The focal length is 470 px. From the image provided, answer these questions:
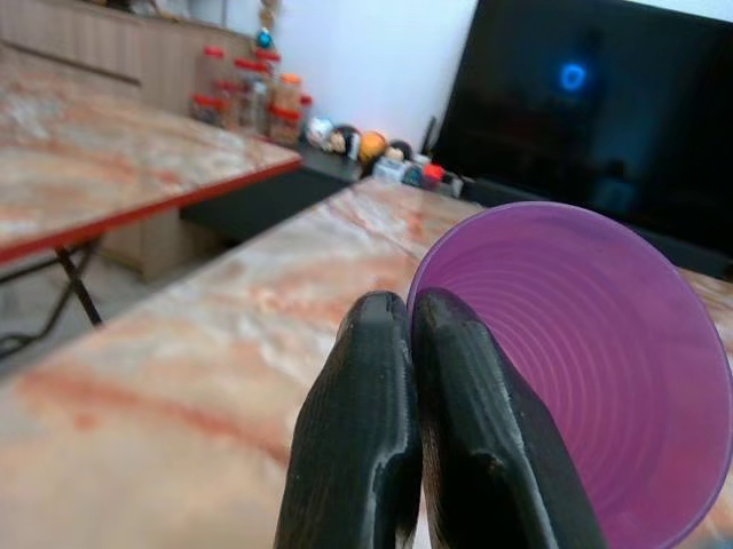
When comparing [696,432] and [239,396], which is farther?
[239,396]

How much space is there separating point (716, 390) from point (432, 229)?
64.8 centimetres

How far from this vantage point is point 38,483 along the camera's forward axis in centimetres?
23.4

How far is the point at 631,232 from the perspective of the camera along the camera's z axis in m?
0.111

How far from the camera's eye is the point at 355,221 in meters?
0.685

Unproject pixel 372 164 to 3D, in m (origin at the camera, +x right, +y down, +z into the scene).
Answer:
(0.013, -0.353, 1.495)

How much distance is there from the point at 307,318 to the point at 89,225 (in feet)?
0.935

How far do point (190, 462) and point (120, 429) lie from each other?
48 millimetres

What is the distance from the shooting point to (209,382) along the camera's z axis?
12.69 inches

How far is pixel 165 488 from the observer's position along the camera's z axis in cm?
24.5

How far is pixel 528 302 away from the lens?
13.6cm

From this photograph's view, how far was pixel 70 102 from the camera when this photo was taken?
37.39 inches

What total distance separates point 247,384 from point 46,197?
39.3 cm

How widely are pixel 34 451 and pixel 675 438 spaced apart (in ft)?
0.954

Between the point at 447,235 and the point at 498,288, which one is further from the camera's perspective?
the point at 498,288

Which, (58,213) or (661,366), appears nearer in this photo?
(661,366)

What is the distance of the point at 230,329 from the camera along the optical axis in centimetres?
38.1

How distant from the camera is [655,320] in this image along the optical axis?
0.111 metres

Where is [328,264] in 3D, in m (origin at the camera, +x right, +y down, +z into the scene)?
(-0.046, -0.011, 0.533)

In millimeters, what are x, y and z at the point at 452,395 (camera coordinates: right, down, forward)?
(12, 17, 64)

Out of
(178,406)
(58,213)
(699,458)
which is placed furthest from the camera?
(58,213)

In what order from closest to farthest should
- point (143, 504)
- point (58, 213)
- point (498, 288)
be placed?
point (498, 288) → point (143, 504) → point (58, 213)

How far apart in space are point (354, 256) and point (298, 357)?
0.222m
